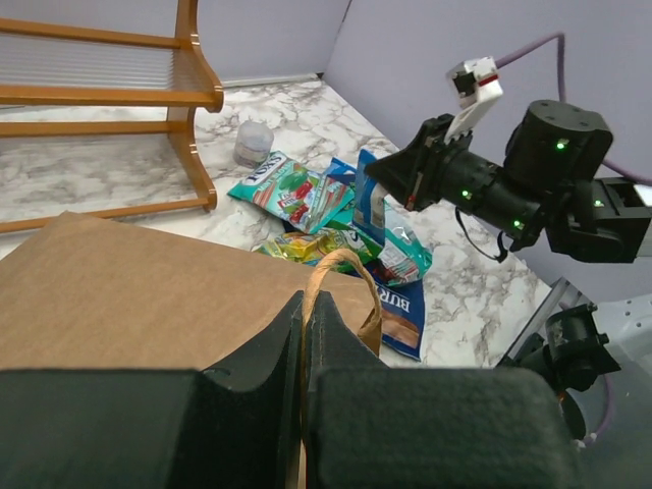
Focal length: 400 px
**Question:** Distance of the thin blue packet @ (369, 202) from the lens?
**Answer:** The thin blue packet @ (369, 202) sits about 51.9 centimeters away.

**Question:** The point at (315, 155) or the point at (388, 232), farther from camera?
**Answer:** I think the point at (315, 155).

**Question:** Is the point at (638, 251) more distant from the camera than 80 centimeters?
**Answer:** No

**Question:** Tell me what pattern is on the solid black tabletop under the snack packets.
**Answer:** The tabletop isn't black; it is white with a grey marble pattern.

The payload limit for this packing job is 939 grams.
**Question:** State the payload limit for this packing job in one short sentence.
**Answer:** The payload limit is 939 grams.

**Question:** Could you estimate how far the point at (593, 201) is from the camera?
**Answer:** About 35.2 centimeters.

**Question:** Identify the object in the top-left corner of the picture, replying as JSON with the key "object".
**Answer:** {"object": "wooden rack"}

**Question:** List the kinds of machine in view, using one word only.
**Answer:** Robot

